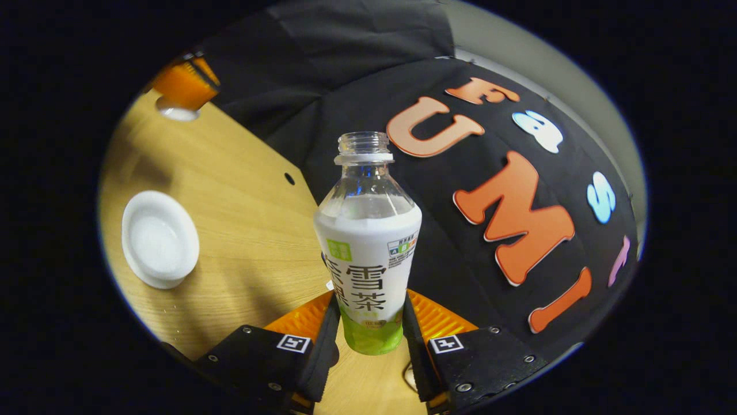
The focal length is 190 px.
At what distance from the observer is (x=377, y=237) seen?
0.075 m

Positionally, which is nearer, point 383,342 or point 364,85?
point 383,342

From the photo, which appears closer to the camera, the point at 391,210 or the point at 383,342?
the point at 391,210

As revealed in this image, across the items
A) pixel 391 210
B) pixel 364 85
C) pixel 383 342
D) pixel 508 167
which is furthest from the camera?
pixel 364 85

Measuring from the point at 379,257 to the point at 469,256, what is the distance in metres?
0.426

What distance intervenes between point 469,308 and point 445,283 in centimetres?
11.2

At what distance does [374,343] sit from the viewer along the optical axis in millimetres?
111

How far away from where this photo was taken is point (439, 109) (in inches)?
20.80

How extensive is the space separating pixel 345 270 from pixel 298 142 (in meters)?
0.674

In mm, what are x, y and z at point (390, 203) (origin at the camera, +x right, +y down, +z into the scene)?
(9, -5, 82)

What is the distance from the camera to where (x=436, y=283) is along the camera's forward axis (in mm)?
422

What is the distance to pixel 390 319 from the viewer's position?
103mm

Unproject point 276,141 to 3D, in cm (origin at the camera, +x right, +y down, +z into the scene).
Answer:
(-37.1, -32.1, 61.1)

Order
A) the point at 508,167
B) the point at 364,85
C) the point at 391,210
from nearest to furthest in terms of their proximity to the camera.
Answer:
the point at 391,210 < the point at 508,167 < the point at 364,85

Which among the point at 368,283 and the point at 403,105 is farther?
the point at 403,105

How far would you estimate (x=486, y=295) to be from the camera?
36.1 centimetres

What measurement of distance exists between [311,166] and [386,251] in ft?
2.021

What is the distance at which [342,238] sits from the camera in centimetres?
7.6

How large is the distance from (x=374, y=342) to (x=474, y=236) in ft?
1.331

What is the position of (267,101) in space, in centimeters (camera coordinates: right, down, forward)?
(-43.6, -54.0, 55.4)

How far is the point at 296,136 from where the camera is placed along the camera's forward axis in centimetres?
60.5

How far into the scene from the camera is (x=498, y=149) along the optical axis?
0.450m
